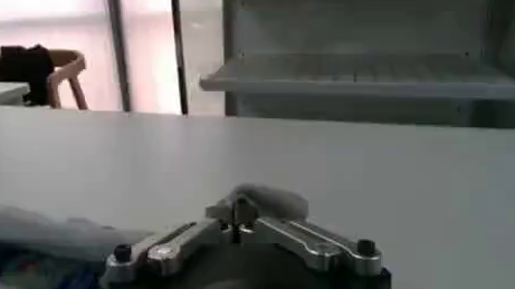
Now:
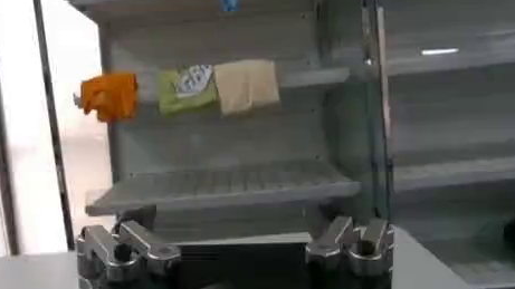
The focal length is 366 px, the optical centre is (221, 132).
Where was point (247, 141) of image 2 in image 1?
[381, 26]
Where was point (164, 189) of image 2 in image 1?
[281, 71]
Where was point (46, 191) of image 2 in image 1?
[158, 64]
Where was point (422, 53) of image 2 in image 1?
out of view
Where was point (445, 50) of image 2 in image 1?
out of view
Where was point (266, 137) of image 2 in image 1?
[406, 24]
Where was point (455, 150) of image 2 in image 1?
out of view
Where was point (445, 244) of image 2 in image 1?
out of view
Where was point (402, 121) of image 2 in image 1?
out of view
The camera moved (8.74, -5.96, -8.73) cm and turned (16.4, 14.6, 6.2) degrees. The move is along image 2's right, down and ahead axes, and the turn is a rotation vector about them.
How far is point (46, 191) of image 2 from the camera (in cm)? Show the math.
Match in image 1: (158, 64)
Lens distortion: small
Without the rotation = (158, 64) rotated by (-16.4, -14.6, -6.2) degrees = (54, 182)
Parallax in y = 182 - 191 = -9 px, too small to triangulate
Depth ≈ 188.2 cm
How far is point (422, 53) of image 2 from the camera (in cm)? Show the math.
Match in image 1: out of view, so can't triangulate
Depth ≈ 151.6 cm
